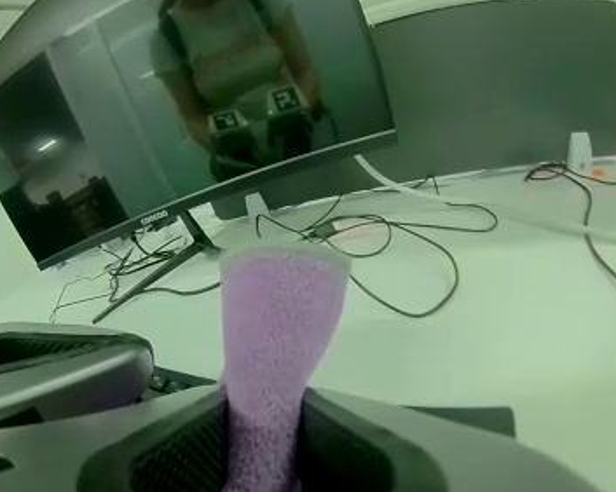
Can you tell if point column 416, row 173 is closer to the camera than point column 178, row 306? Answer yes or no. no
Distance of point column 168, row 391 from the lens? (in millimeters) 140mm.
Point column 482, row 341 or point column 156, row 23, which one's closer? Closer: point column 482, row 341
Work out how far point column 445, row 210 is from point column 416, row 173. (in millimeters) roughly 110mm
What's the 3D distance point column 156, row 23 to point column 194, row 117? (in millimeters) Close to 119mm.
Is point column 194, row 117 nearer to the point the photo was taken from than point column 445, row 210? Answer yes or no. yes
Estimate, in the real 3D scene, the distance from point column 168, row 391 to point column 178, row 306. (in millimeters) 178mm
